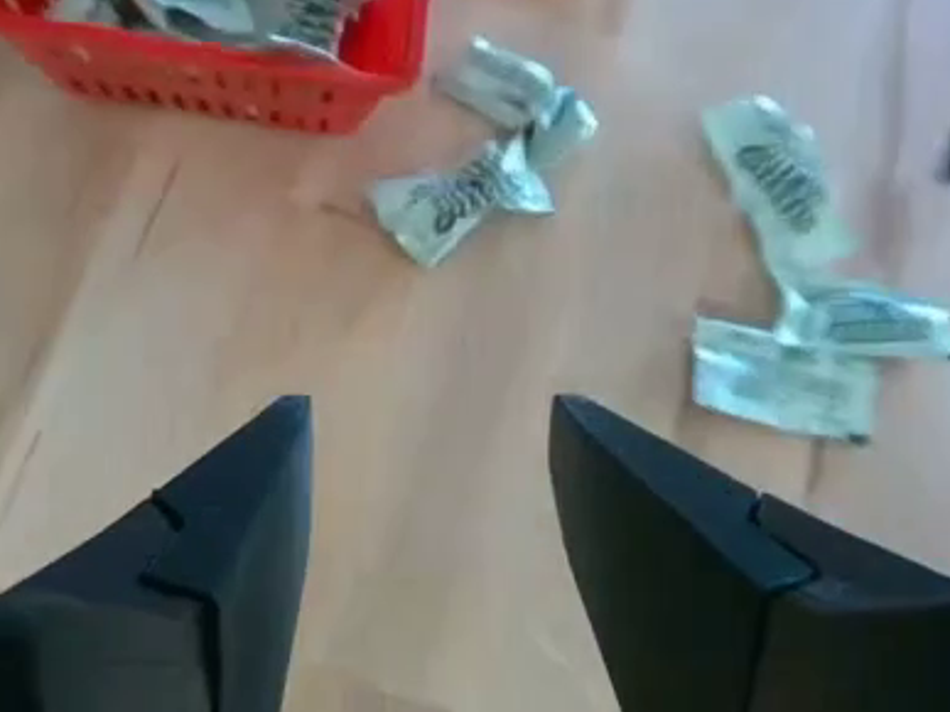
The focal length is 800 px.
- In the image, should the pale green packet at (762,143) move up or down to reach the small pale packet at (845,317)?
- down
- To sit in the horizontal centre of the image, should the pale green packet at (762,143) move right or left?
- left
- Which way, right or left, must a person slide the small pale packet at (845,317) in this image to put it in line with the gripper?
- left
